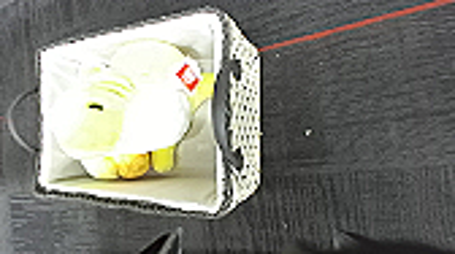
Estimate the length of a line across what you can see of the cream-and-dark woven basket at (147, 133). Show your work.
True size ~ 28.6 cm
Opposite edges: (147, 22), (147, 212)
Apparent size = 212 - 22 = 190 px
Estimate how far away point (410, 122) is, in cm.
37.1
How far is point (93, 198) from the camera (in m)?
0.398
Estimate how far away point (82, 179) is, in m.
0.475
